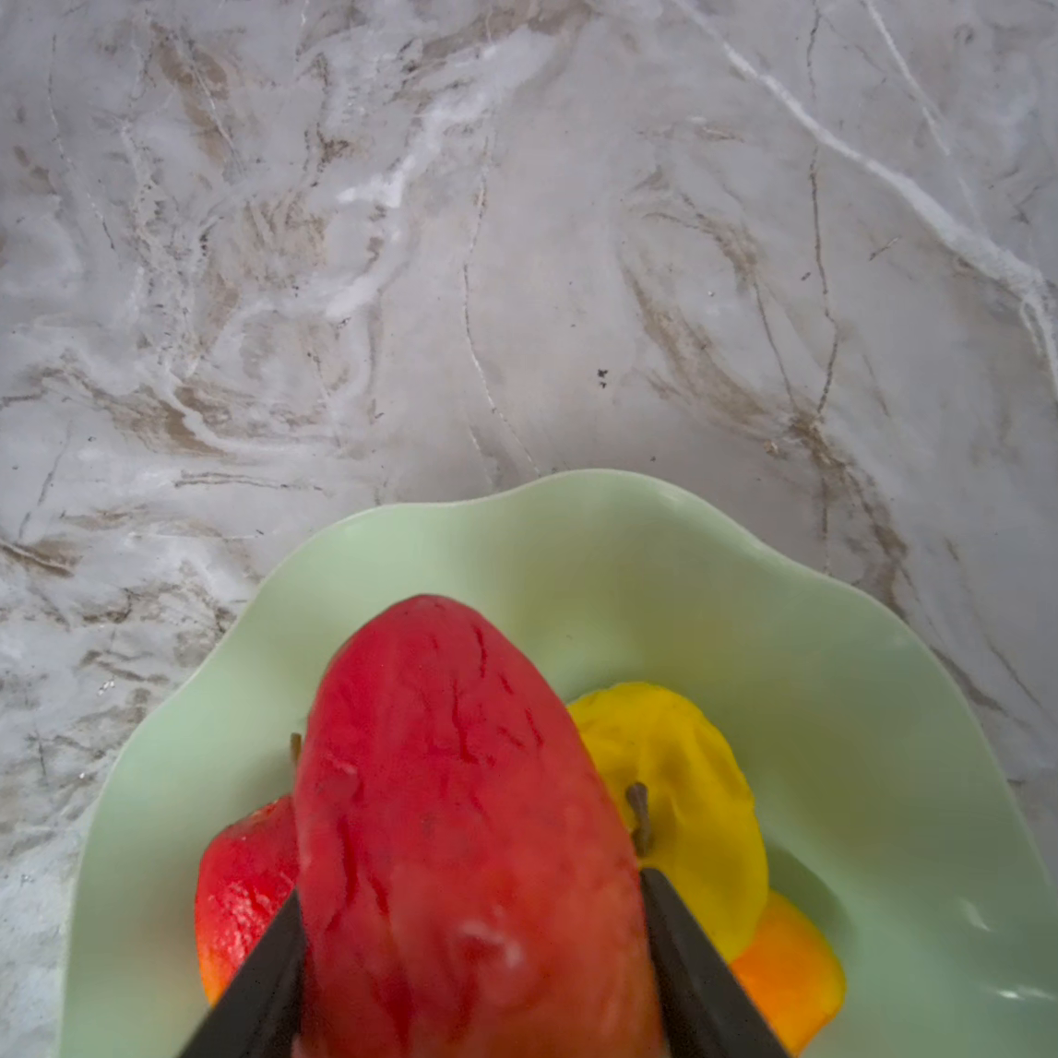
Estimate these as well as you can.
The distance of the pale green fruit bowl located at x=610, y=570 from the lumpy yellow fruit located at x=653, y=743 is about 4.3cm.
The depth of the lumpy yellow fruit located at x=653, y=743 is 13.9cm.
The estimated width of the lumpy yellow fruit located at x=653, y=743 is 2.3cm.
